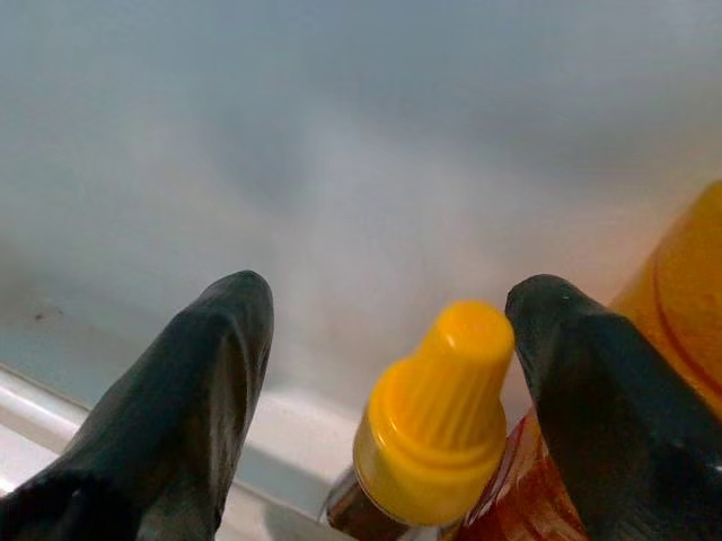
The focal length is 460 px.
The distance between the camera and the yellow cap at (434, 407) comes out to 7.6 cm.
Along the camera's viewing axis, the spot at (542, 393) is 8.0 cm out.
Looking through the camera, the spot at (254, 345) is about 8.2 cm away.
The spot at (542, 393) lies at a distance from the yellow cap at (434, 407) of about 2.0 cm.
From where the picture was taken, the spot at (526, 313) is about 8.7 cm away.
